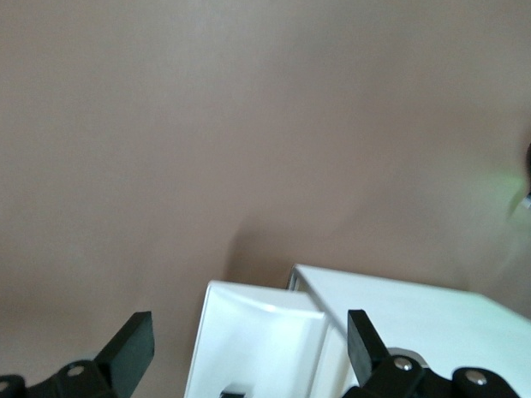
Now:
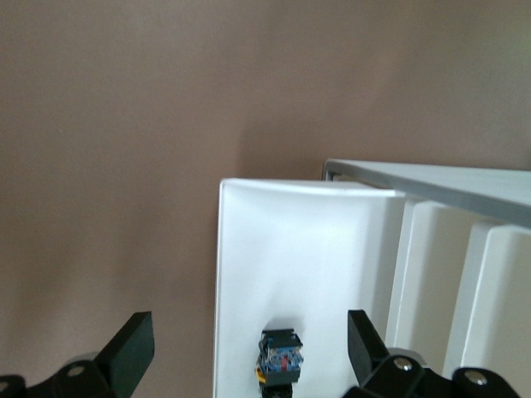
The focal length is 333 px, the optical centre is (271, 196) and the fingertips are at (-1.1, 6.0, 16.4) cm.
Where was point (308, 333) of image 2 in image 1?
out of view
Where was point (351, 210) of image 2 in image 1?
[295, 322]
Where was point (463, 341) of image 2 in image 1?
out of view
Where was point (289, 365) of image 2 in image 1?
out of view
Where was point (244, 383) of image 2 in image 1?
out of view
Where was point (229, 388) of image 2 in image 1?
out of view
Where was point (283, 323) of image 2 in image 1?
[237, 388]
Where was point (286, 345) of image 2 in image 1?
out of view
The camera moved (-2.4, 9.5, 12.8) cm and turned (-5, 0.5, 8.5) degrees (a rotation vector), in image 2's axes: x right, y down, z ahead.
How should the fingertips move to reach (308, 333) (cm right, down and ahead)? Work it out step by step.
Same point in image 1: out of view, so can't triangulate
Depth ≈ 33.5 cm
Right of the camera = (x - centre x) * depth / focal length = (308 - 271) * 33.5 / 333 = 3.7 cm
Down from the camera = (y - centre y) * depth / focal length = (333 - 196) * 33.5 / 333 = 13.8 cm
From the fingertips = (right, down, depth) - fingertips = (3.7, 13.8, 33.5) - (-1.1, 6.0, 16.4) = (4.8, 7.8, 17.1) cm
Between the fingers? no
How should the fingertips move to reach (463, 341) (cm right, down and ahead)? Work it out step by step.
Same point in image 1: out of view, so can't triangulate
Depth ≈ 22.2 cm
Right of the camera ≈ 13.0 cm
Down from the camera ≈ 9.8 cm
From the fingertips = (right, down, depth) - fingertips = (13.0, 9.8, 22.2) - (-1.1, 6.0, 16.4) = (14.1, 3.8, 5.8) cm
Between the fingers? no
